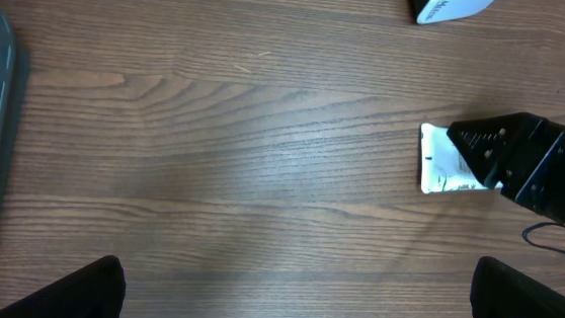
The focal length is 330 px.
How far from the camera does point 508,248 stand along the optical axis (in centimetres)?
37.2

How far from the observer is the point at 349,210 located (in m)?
0.350

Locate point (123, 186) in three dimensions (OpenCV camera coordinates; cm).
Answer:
(-15.5, 2.7, 32.3)

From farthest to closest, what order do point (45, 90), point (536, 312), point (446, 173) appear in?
point (446, 173) > point (45, 90) > point (536, 312)

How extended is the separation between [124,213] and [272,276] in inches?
6.28

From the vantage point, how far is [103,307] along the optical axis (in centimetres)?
8.7

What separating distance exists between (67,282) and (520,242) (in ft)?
1.479

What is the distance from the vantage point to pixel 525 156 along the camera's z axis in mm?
252

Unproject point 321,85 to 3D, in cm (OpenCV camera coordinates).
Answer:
(4.2, -7.9, 35.4)

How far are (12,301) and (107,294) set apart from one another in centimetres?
31.1

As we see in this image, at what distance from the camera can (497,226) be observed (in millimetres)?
372

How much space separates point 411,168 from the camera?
1.189ft

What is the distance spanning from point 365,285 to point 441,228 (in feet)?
0.356

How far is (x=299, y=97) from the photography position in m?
0.350

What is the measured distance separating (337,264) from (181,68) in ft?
0.852

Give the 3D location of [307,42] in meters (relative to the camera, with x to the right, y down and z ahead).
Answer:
(0.027, -0.127, 0.355)

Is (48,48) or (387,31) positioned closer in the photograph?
(48,48)

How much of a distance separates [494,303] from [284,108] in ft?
0.953

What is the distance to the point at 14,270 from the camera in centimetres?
30.8

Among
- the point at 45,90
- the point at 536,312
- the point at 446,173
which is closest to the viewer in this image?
the point at 536,312

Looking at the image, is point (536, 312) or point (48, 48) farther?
point (48, 48)

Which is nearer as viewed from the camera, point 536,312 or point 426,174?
point 536,312

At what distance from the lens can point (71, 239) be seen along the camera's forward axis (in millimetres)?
315
